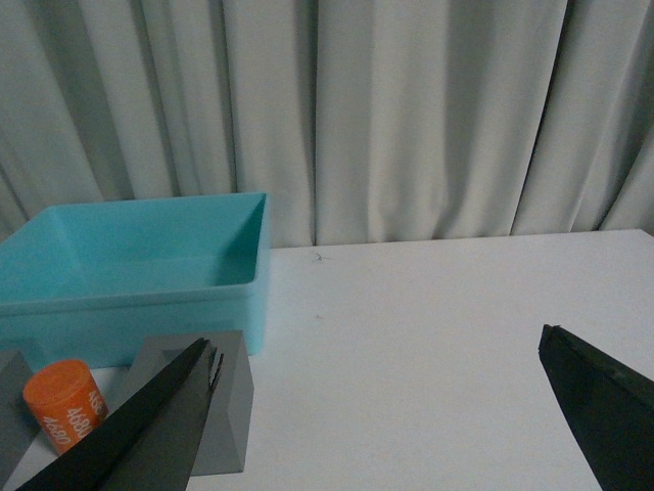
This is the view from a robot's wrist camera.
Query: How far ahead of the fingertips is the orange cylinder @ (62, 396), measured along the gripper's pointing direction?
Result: Something like 0.145 meters.
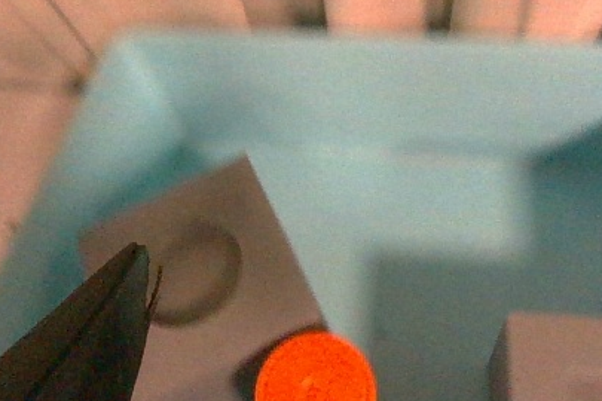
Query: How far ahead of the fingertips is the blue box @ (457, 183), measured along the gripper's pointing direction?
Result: Something like 0.216 meters.
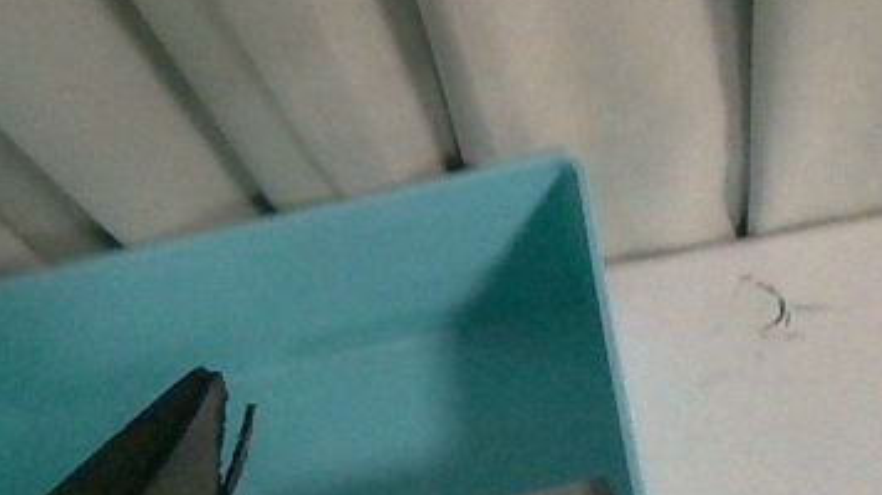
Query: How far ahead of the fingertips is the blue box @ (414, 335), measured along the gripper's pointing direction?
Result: Something like 0.292 meters.
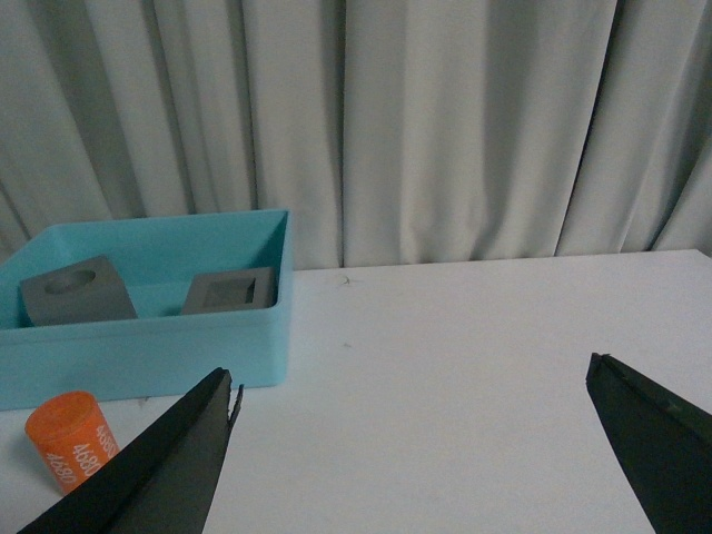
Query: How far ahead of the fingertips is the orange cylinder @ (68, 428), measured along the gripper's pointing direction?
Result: Something like 0.146 meters.
